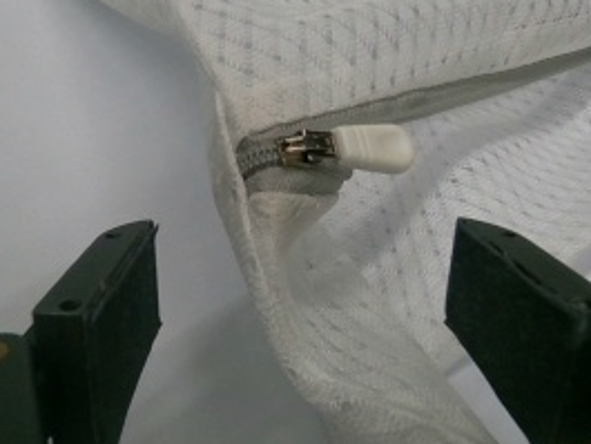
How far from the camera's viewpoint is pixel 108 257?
0.252ft

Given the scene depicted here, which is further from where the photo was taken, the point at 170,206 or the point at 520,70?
the point at 520,70

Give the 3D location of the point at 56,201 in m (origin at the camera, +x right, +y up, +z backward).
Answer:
(-0.075, 0.006, -0.146)

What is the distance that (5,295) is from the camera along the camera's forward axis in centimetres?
12.7

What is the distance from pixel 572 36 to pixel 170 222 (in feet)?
0.569

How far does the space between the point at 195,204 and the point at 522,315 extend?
101mm

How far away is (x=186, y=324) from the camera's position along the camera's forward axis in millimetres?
128

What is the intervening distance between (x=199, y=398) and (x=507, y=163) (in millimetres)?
124

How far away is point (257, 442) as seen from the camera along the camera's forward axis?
0.370 feet

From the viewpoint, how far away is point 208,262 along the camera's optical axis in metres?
0.139

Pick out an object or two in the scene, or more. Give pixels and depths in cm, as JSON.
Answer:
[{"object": "grey zipper", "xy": [496, 81], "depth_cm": 18.9}]

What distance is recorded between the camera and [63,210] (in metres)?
0.144

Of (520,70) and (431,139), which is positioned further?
(520,70)

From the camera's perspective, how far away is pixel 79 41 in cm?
18.9

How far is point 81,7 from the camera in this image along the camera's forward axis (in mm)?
201

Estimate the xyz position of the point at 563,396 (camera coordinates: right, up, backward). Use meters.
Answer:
(0.036, -0.023, -0.067)

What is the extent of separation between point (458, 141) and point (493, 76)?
0.038 metres

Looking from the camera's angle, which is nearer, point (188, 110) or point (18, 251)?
point (18, 251)
